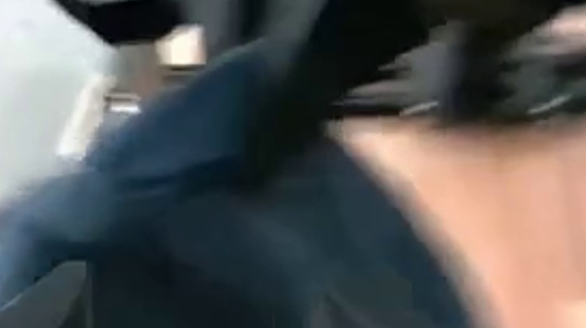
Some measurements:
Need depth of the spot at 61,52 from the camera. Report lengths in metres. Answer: 2.435 metres
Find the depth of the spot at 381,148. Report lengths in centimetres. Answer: 67.8 centimetres
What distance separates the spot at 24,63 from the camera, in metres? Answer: 2.417 metres
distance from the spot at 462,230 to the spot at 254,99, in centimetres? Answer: 45.9 centimetres
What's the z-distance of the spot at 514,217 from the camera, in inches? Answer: 24.0 inches
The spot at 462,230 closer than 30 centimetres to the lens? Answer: No
